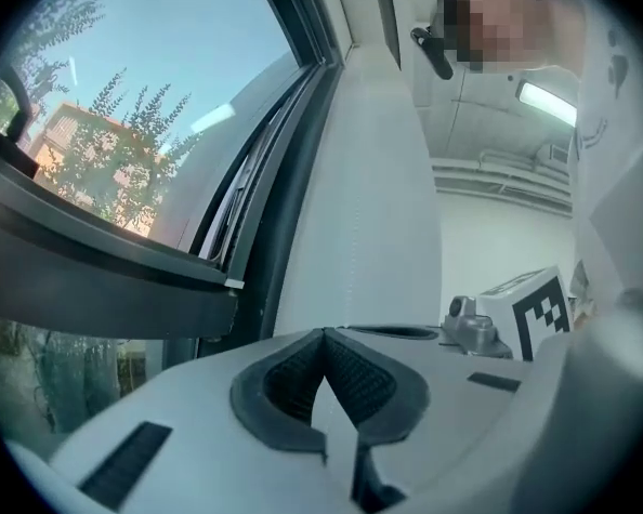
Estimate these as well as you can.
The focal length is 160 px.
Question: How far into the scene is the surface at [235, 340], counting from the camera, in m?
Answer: 0.214 metres

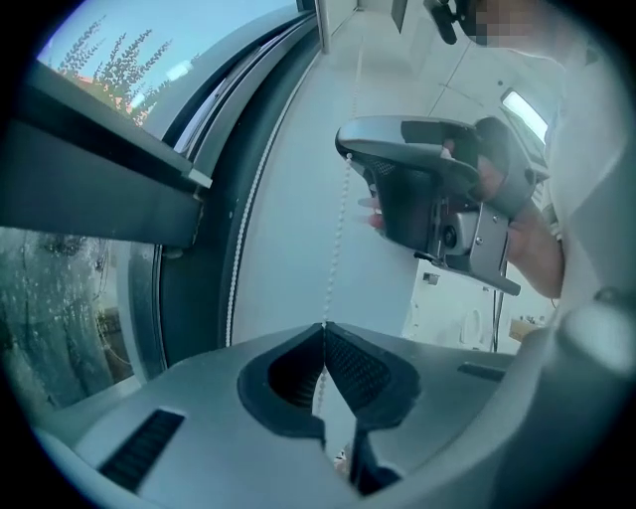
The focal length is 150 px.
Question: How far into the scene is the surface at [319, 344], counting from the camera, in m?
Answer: 0.095 metres

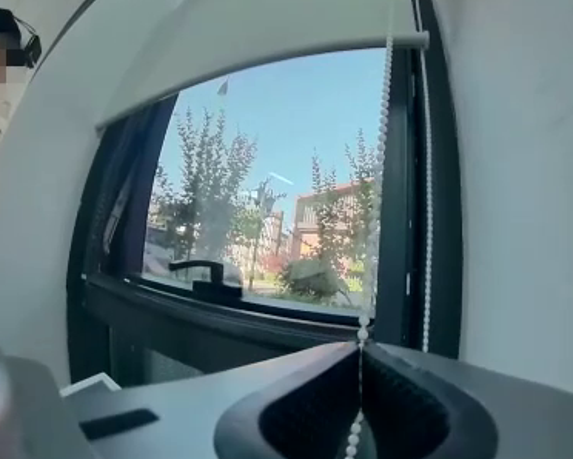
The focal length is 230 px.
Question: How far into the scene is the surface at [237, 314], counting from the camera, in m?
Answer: 0.316 metres

